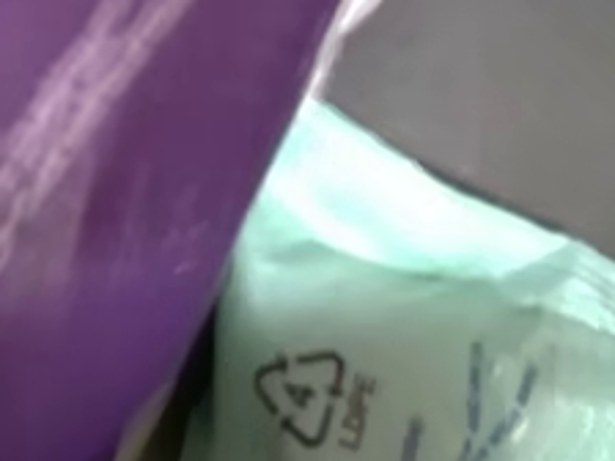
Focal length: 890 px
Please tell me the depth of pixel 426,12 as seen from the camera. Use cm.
10.5cm

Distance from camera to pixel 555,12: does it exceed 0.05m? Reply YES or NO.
YES

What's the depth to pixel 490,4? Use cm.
10.5cm

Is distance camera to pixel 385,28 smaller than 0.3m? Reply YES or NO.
YES

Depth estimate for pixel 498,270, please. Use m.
0.105m

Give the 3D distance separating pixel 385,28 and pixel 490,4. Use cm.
1.3cm

